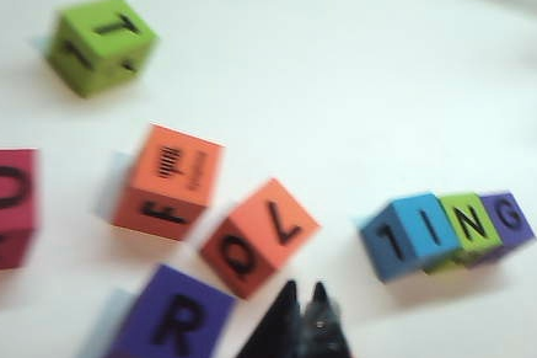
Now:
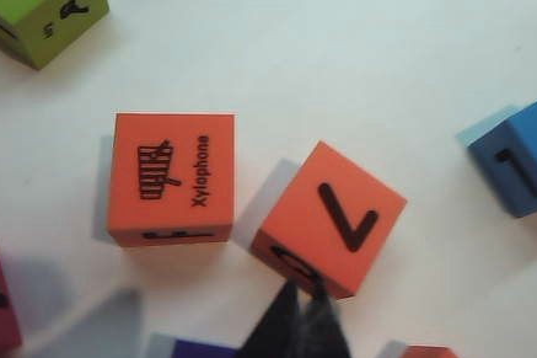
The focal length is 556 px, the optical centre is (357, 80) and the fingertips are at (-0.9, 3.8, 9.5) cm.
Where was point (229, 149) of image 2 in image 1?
[217, 164]
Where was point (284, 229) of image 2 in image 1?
[243, 220]
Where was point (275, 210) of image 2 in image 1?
[238, 210]
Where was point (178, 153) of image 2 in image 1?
[185, 157]
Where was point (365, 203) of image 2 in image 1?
[294, 220]
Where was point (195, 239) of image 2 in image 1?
[166, 227]
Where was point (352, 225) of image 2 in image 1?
[284, 230]
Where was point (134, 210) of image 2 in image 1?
[151, 181]
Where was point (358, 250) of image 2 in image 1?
[284, 245]
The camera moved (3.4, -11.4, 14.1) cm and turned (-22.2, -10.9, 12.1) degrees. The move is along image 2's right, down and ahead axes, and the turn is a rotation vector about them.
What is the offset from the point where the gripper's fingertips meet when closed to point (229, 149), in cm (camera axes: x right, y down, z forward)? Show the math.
In image 1: (217, 164)
Lens distortion: small
Corrected for the turn = (217, 164) rotated by (22.2, 10.9, -12.1) degrees = (323, -37)
Disparity in y = -37 - 149 = -186 px
Pixels from centre = -37 - 80 = -117 px
Depth = (focal length * move down - pixels from centre * move ahead) / disparity = (556 * (-11.4) - (-117) * 14.1) / (-186) = (-6338.4 - (-1649.7)) / (-186) = -4688.7 / (-186) = 25.2 cm
Right of the camera = (x - centre x) * depth / focal length = (229 - 357) * 25.2 / 556 = -5.8 cm
Down from the camera = (y - centre y) * depth / focal length = (149 - 80) * 25.2 / 556 = 3.1 cm
From the fingertips = (right, down, depth) - fingertips = (-5.8, 3.1, 25.2) - (-0.9, 3.8, 9.5) = (-4.9, -0.7, 15.7) cm
Between the fingers? no
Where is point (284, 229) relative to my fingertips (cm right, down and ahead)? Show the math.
In image 1: (243, 220)
Lens distortion: small
Corrected for the turn = (243, 220) rotated by (22.2, 10.9, -12.1) degrees = (360, 10)
Disparity in y = 10 - 229 = -219 px
Pixels from centre = 10 - 80 = -70 px
Depth = (focal length * move down - pixels from centre * move ahead) / disparity = (556 * (-11.4) - (-70) * 14.1) / (-219) = (-6338.4 - (-987)) / (-219) = -5351.4 / (-219) = 24.4 cm
Right of the camera = (x - centre x) * depth / focal length = (284 - 357) * 24.4 / 556 = -3.2 cm
Down from the camera = (y - centre y) * depth / focal length = (229 - 80) * 24.4 / 556 = 6.5 cm
From the fingertips = (right, down, depth) - fingertips = (-3.2, 6.5, 24.4) - (-0.9, 3.8, 9.5) = (-2.3, 2.7, 14.9) cm
Between the fingers? no
